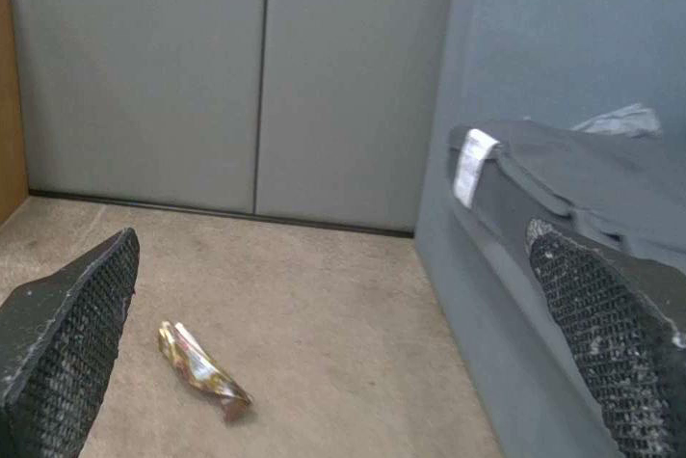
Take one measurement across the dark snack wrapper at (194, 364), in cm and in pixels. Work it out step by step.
Physical size: about 17.4 cm
Edge pixels: (160, 327), (242, 415)
Size in pixels = sqrt((242 - 160)^2 + (415 - 327)^2) = 120 px
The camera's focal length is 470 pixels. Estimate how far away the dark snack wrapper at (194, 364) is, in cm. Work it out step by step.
Depth = focal length * physical size / size in pixels = 470 * 17.4 / 120 = 68.1 cm
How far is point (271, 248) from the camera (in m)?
1.05
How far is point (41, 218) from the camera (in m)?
1.05
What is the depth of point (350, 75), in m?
1.00
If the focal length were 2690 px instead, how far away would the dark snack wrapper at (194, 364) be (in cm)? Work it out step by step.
Depth = focal length * physical size / size in pixels = 2690 * 17.4 / 120 = 390.0 cm
